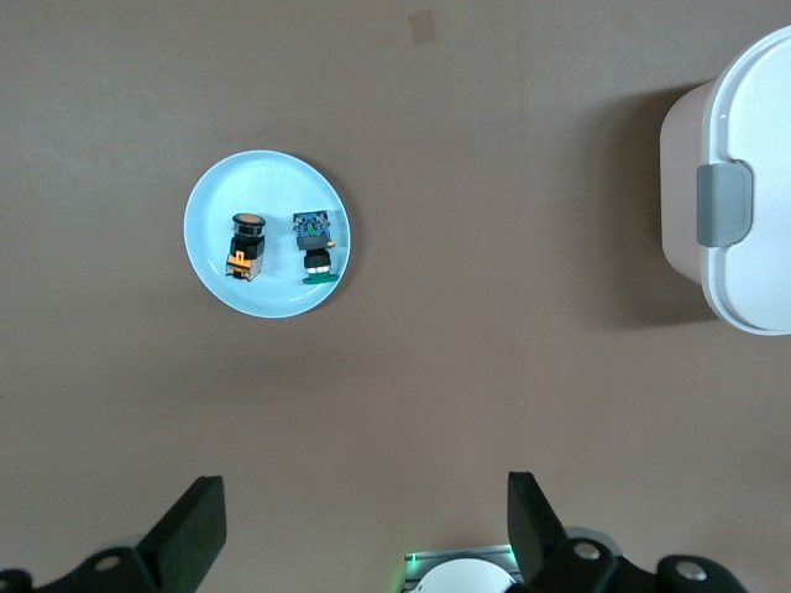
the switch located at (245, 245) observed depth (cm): 51.1
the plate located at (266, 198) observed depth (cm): 53.1
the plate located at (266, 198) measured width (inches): 7.4
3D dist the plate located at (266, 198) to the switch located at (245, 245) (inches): 2.4
